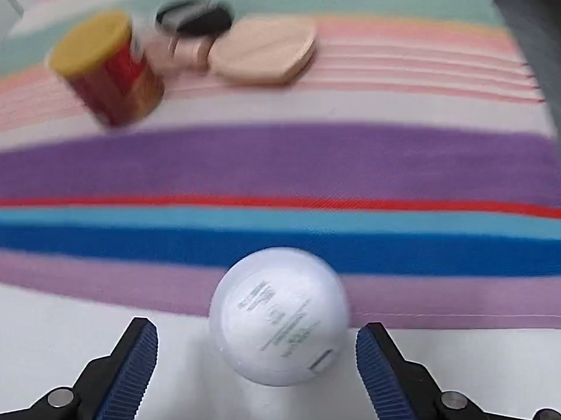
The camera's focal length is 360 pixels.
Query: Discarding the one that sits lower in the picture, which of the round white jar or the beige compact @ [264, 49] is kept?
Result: the beige compact
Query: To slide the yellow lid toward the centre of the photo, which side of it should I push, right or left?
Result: left
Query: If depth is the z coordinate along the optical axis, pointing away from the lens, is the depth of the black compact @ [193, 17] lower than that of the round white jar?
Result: no
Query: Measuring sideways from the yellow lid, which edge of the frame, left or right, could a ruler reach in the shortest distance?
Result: left
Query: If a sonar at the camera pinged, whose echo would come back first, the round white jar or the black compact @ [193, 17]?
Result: the round white jar
